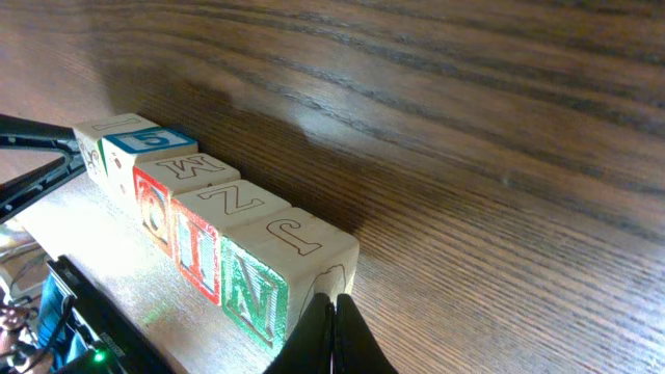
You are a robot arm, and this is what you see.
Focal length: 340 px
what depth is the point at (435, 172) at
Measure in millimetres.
90 millimetres
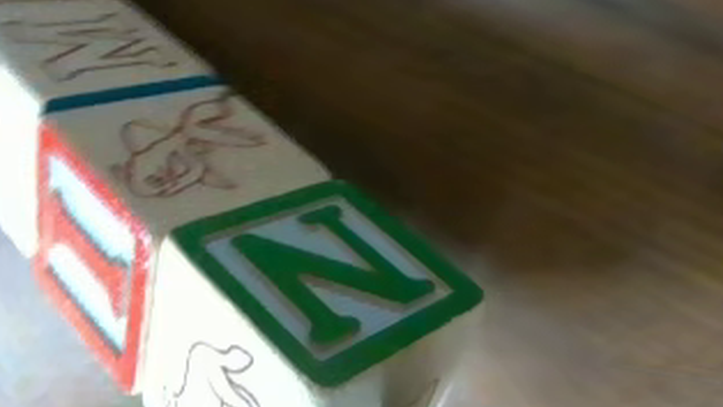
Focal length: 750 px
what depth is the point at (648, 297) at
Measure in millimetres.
95 millimetres
